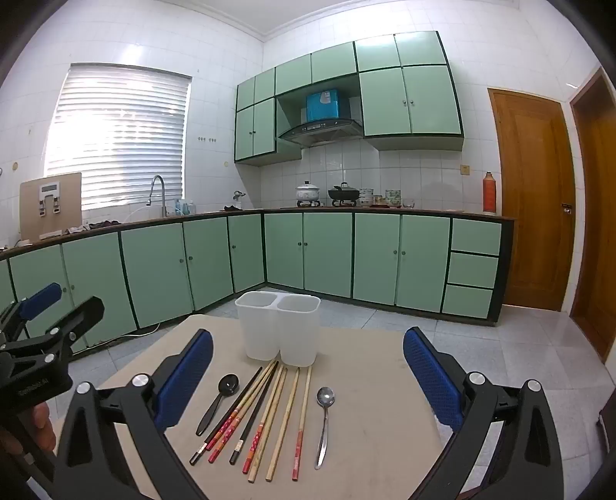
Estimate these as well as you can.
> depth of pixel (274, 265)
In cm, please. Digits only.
231.0
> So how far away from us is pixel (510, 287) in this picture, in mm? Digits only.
1528
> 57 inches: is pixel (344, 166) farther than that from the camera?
Yes
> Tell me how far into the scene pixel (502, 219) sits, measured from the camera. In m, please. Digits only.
1.140
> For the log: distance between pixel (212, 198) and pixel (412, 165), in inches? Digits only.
79.8
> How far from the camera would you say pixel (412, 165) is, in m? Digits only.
1.885
